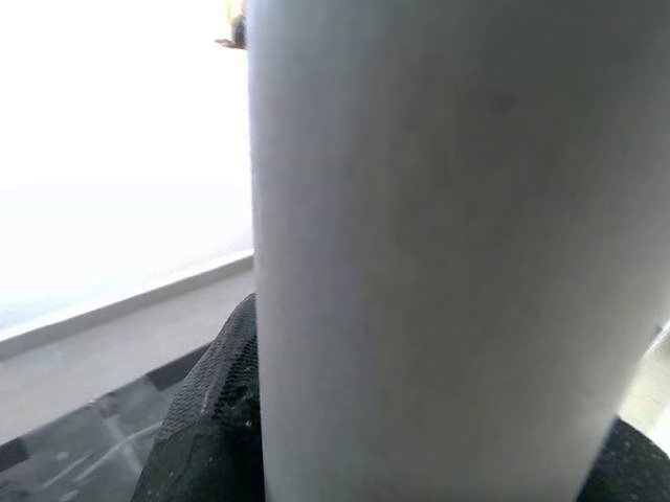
Looking through the camera, the point at (x=475, y=314) is about 2 inches away.
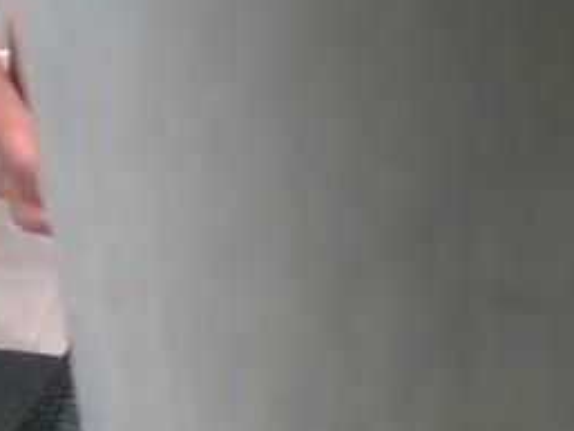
Looking through the camera, the point at (x=130, y=206) is about 2 inches away.
